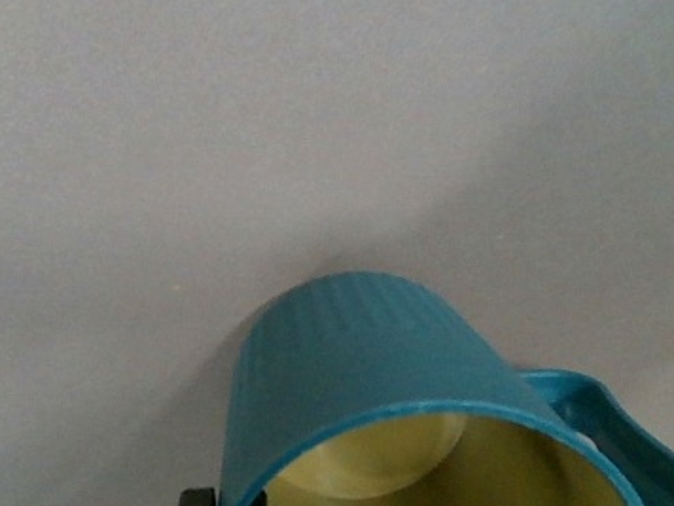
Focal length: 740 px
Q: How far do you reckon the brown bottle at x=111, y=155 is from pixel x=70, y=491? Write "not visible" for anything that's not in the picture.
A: not visible
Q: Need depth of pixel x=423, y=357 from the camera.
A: around 15.1 cm
